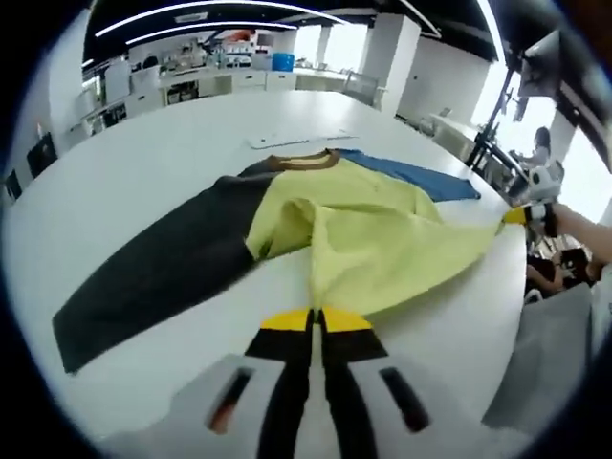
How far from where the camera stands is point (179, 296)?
0.154m

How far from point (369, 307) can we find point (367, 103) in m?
2.945

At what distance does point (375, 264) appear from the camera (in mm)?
168

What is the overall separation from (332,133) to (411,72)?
5.137m

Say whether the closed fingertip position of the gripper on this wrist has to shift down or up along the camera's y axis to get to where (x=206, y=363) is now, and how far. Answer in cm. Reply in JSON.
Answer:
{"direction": "down", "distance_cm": 6.7}

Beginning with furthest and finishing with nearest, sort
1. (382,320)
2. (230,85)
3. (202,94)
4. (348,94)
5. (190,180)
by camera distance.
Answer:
(202,94) > (348,94) > (230,85) > (190,180) > (382,320)

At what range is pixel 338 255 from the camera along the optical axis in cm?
18.7

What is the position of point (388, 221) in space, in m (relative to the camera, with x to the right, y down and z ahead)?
(0.086, -0.004, 0.223)

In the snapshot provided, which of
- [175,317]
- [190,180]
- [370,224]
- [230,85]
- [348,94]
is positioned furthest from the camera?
[348,94]

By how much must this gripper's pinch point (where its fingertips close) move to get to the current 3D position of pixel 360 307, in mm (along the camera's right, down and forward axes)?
(38, 12, 17)

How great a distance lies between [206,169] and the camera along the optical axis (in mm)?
296

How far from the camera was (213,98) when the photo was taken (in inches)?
25.59

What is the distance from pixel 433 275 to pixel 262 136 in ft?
1.355

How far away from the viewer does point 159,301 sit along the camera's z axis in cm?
14.3

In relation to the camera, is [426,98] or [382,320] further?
[426,98]

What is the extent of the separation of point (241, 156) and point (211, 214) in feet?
0.516

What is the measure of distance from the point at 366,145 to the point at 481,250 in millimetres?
357

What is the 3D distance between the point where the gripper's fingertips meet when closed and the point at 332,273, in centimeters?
3.3

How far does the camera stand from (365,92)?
2.339 m

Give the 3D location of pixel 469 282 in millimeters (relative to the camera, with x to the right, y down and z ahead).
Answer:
(230, 86, 225)

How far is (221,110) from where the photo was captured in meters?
0.529

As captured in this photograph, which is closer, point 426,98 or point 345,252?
point 345,252

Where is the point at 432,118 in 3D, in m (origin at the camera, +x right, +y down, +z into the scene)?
(1.382, -1.243, 1.808)

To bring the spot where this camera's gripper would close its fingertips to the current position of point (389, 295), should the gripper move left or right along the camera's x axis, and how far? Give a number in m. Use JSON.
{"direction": "right", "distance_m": 0.066}

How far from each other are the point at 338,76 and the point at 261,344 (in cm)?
347.8

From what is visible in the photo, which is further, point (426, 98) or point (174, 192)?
point (426, 98)

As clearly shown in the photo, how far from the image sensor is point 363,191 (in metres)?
0.313
